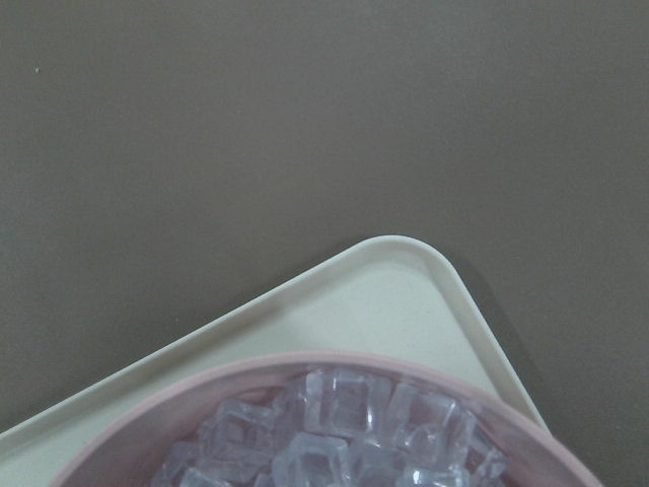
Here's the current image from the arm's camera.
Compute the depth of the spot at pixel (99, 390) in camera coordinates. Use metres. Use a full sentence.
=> The spot at pixel (99, 390) lies at roughly 0.233 m from the camera.
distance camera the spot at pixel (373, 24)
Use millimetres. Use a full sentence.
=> From the viewpoint of this photo, the spot at pixel (373, 24) is 261 mm away.
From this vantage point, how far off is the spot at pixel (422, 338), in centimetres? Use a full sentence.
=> The spot at pixel (422, 338) sits 23.2 cm from the camera.
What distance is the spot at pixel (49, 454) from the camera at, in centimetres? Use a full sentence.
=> Relative to the camera, the spot at pixel (49, 454) sits at a depth of 23.4 cm.
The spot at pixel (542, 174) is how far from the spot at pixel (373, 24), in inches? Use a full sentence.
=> From the spot at pixel (373, 24) to the spot at pixel (542, 174) it is 4.8 in.
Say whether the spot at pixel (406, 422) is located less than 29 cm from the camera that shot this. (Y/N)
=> Y
